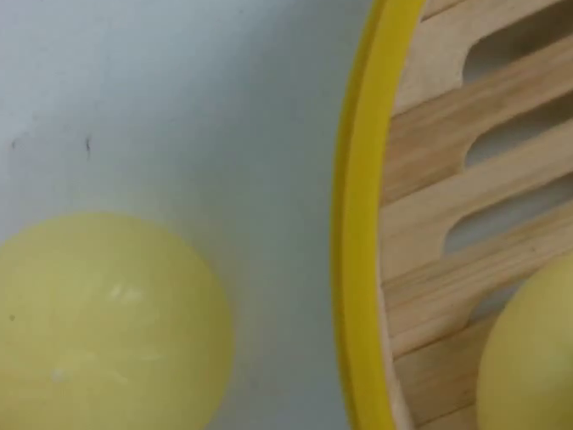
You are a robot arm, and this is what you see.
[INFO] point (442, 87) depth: 13.8 centimeters
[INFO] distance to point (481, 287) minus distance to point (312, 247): -3.5 centimeters
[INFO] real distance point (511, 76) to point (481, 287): 4.0 centimeters
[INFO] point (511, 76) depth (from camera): 13.6 centimeters
